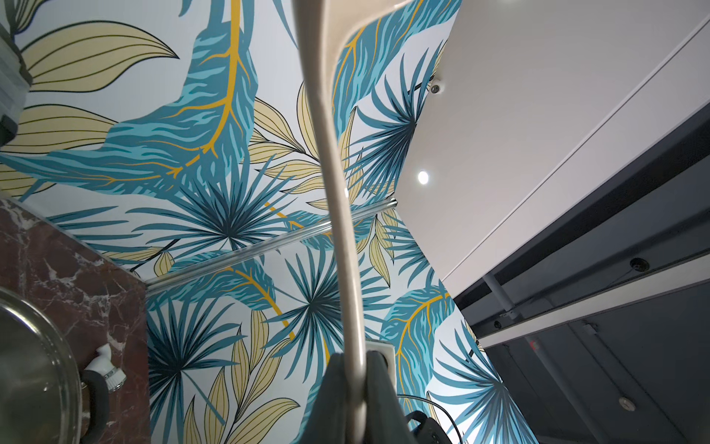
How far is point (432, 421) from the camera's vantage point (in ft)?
0.83

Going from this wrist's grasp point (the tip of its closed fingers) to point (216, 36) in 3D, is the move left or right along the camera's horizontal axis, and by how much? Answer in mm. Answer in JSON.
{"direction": "left", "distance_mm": 237}

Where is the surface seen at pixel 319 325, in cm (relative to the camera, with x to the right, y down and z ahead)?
(-11.5, 32.2, 81.8)

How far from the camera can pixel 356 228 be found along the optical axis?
3.288 ft

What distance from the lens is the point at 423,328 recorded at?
32.60 inches

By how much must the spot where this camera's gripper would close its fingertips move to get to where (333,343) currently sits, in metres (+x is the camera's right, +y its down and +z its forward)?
(-0.068, 0.317, 0.696)

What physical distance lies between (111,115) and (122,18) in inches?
6.27

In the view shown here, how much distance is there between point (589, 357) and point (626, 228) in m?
1.14

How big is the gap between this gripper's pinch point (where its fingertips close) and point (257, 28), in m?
0.54

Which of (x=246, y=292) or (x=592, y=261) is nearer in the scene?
(x=246, y=292)

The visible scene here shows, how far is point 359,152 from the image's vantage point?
2.586 ft

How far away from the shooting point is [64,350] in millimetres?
315

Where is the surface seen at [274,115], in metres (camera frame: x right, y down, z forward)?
(-0.188, -0.231, 0.584)

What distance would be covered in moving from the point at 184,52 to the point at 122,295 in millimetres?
596

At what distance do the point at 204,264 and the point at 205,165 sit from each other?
0.42 m

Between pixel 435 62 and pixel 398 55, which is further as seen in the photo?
pixel 435 62

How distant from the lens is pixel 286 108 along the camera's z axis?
1.912 ft

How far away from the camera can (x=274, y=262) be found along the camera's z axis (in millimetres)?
922

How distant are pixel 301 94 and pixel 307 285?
581mm

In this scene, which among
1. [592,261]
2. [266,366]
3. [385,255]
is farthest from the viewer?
[592,261]

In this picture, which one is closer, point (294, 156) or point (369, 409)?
point (369, 409)

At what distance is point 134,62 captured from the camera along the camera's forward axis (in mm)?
400

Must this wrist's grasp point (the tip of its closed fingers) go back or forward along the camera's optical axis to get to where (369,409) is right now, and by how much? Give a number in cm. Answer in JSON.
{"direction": "back", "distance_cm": 2.8}

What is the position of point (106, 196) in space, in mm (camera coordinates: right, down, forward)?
(-544, -50, 542)

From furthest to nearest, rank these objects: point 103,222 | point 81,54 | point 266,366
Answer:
point 266,366
point 103,222
point 81,54

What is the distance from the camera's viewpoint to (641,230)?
1482mm

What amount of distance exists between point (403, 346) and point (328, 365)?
0.80 metres
